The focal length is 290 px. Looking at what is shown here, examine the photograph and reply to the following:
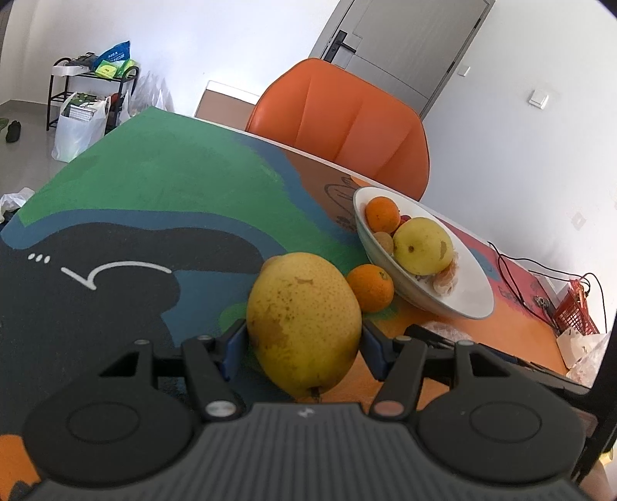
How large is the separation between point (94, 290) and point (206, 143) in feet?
0.824

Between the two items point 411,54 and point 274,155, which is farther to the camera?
point 411,54

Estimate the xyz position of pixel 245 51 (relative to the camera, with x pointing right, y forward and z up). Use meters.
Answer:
(-0.352, 1.357, 1.223)

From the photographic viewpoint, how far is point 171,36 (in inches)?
47.41

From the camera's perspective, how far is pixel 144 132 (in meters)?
0.285

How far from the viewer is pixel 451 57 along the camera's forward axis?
54.91 inches

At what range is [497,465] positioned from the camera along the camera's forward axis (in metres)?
0.035

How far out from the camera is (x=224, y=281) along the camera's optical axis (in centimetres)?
18.8

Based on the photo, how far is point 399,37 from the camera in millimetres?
1326

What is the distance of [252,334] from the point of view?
0.416ft

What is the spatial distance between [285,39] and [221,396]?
1829 millimetres

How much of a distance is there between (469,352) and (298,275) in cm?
7.9

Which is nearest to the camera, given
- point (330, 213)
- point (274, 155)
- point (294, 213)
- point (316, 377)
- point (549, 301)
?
point (316, 377)

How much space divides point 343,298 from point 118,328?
12.1cm

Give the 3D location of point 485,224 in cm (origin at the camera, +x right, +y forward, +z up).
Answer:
(80.8, 109.3, 14.4)

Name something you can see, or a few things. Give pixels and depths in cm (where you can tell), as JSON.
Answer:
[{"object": "red basket", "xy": [574, 311]}, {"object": "large yellow pear", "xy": [302, 319], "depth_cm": 11.7}, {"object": "white bowl", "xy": [455, 293]}, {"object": "loose orange", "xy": [370, 287], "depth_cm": 20.8}]

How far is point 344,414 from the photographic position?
0.057 m

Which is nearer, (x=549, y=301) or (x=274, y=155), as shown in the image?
(x=274, y=155)
